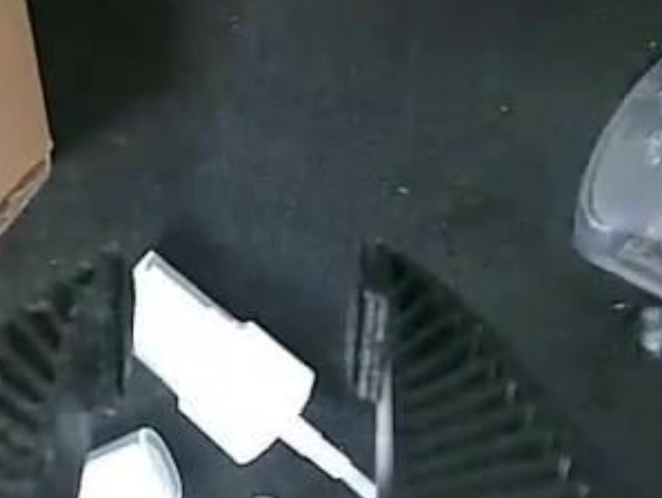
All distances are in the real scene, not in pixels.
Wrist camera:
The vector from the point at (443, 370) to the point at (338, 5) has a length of 9.8 cm.
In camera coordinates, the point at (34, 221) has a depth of 20.2 cm.
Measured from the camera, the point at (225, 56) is 19.2 cm away.
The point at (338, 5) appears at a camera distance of 18.9 cm.
